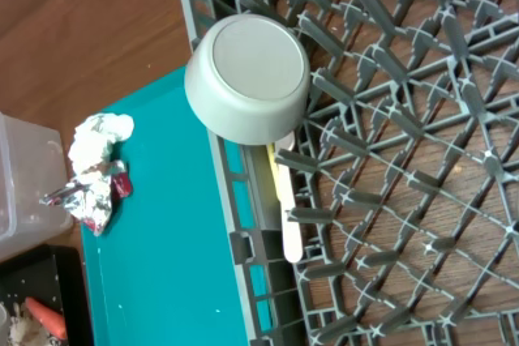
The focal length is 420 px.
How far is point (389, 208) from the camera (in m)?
0.397
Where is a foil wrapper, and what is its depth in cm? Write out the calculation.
Position in the image: (85, 196)
Endpoints: (76, 217), (125, 115)
Apparent size = √((125 − 76)² + (217 − 115)²) = 113 px
Real size ≈ 16.1 cm
Depth = focal length × real size / apparent size = 420 × 16.1 / 113 = 59.8 cm
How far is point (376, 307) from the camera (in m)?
0.405
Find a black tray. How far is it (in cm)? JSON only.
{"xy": [47, 267], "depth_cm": 68.4}
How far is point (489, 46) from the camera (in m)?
0.352
